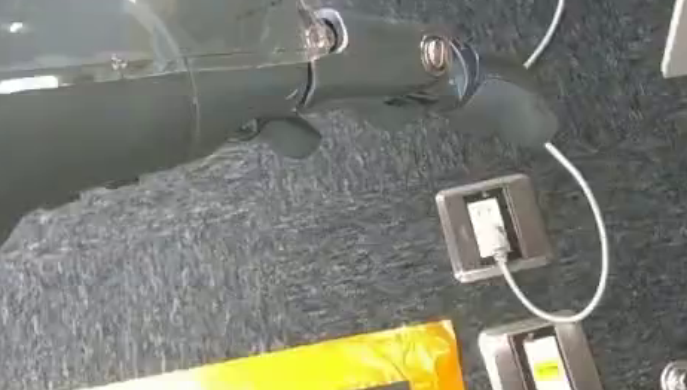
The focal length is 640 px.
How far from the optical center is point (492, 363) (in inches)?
27.01

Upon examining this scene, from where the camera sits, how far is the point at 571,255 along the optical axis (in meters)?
0.72

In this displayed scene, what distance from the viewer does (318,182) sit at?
79.0cm

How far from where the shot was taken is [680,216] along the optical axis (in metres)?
0.71

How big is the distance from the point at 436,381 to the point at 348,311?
12.7cm

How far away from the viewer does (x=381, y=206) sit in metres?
0.77

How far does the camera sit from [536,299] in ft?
2.31

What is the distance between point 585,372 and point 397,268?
0.24 metres

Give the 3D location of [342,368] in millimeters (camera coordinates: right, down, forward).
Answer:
(0, 196, 708)

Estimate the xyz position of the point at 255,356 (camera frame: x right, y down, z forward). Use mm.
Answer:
(-100, 185, 726)

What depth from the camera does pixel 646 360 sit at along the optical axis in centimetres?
66.4

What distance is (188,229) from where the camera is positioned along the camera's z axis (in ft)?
2.59

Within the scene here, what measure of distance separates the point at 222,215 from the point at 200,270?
0.07 m

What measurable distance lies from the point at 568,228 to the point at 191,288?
451 millimetres

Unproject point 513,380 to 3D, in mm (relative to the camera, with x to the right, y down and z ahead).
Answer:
(187, 204, 677)

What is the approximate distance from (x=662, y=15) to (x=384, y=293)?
0.51m

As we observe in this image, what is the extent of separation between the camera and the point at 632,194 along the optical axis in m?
0.73

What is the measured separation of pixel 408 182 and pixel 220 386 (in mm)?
323
